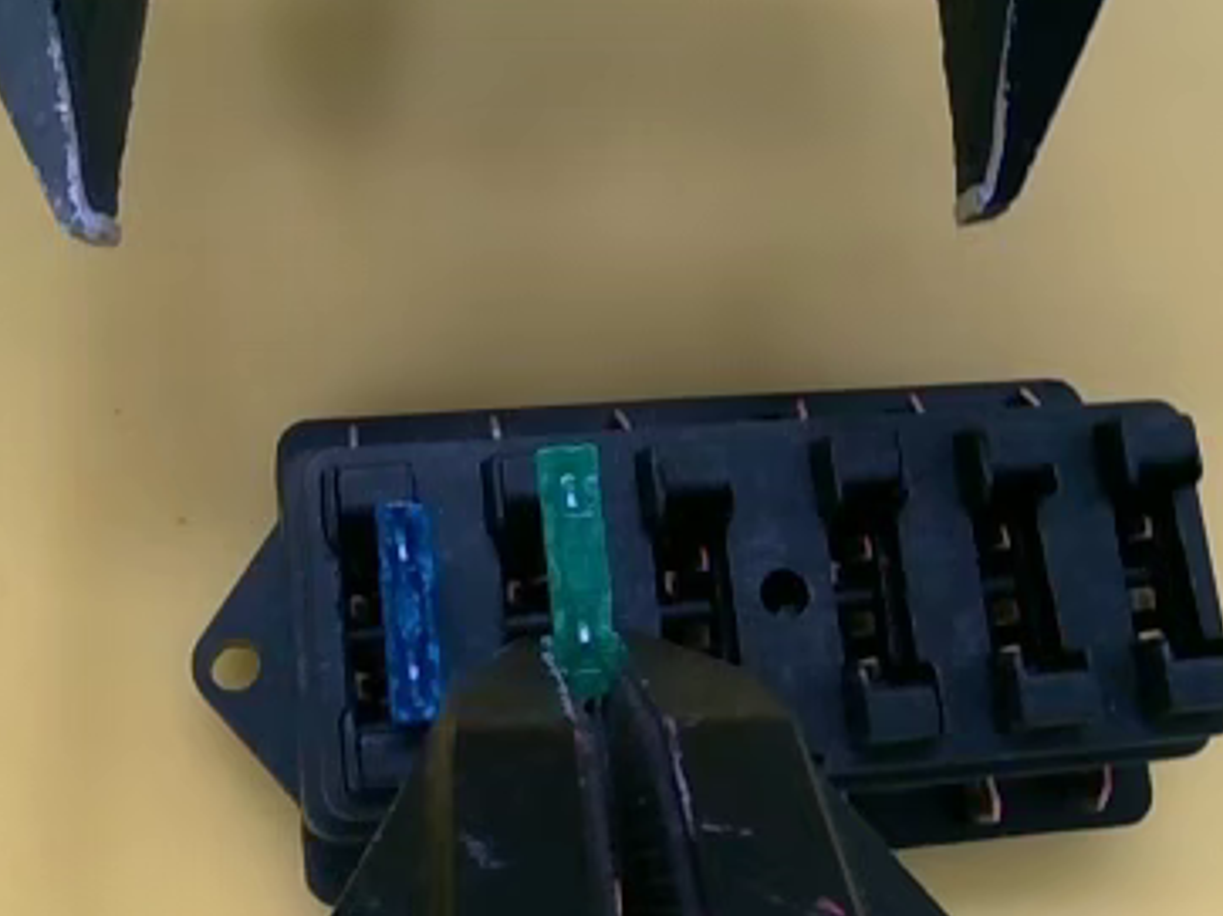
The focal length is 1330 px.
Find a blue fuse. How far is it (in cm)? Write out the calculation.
Location: (403, 522)
Endpoints: (402, 500), (417, 723)
Size in pixels = sqrt((417 - 402)^2 + (723 - 500)^2) = 224 px
Actual size ≈ 2.0 cm
Depth = focal length * actual size / size in pixels = 1330 * 2.0 / 224 = 11.9 cm
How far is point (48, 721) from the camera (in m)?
0.135
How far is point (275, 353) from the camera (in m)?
0.146
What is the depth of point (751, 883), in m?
0.066
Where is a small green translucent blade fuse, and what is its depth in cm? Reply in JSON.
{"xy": [569, 471], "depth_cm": 11.0}
